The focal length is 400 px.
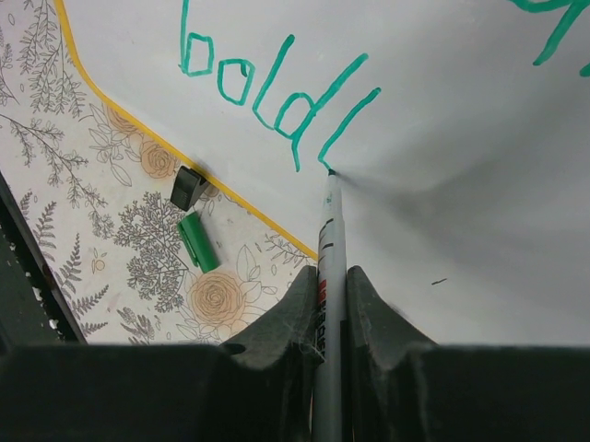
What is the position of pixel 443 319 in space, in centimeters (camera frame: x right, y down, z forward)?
(8.0, 5.3, 20.5)

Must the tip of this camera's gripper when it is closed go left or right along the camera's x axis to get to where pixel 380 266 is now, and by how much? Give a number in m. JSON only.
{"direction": "right", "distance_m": 0.032}

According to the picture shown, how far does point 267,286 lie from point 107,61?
16.6 cm

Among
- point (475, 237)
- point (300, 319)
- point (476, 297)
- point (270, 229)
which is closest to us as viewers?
point (300, 319)

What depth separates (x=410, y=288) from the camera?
206 millimetres

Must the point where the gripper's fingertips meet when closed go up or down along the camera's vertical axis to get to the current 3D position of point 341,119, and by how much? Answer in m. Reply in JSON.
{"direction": "up", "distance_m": 0.061}

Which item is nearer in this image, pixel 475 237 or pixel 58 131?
pixel 475 237

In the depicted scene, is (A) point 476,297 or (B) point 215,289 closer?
(A) point 476,297

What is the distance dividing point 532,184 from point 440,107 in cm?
4.1

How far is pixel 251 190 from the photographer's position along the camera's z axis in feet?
0.775

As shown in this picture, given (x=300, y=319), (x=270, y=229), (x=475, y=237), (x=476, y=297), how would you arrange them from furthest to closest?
(x=270, y=229) → (x=476, y=297) → (x=475, y=237) → (x=300, y=319)

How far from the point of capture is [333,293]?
12.1cm

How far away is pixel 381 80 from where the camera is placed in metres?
0.138

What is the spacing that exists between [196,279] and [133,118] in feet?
0.375

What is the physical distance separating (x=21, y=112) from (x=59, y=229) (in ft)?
0.289

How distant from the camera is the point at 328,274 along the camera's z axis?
0.129 m

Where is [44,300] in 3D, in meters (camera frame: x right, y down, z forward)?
(-0.187, 0.060, 0.316)

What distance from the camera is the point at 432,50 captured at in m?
0.119

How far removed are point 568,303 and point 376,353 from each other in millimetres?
123

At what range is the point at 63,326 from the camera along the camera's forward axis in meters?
0.314

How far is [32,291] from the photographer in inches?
12.43

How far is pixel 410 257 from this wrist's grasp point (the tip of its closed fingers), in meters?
0.059

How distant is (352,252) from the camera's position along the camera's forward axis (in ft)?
0.709

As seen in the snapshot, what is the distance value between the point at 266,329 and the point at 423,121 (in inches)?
3.66

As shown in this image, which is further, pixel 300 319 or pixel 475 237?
pixel 475 237

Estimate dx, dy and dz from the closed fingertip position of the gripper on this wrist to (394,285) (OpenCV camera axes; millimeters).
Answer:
(40, 16, 65)

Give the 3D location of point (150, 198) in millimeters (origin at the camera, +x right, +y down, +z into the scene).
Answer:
(-101, -16, 292)
